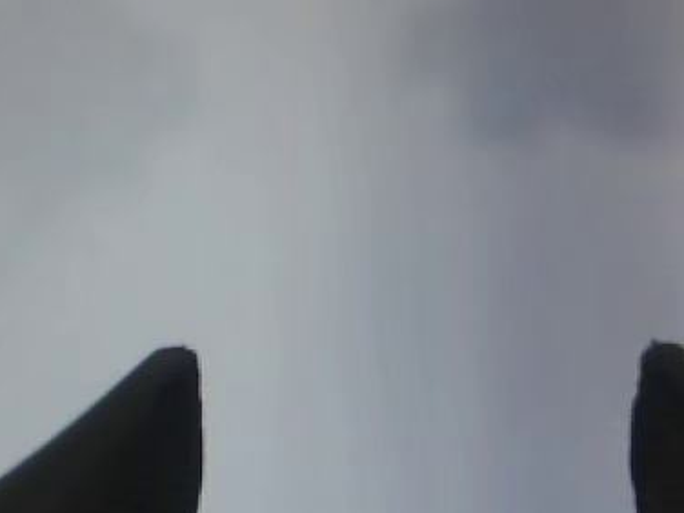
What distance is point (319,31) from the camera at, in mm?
Approximately 280mm.

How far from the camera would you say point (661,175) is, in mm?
284mm or so.

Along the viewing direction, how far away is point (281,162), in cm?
Somewhere near 28.2cm.

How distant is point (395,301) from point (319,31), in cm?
Close to 8.9cm.

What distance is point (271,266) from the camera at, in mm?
It's roughly 284mm from the lens.

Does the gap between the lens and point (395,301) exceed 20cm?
Yes.

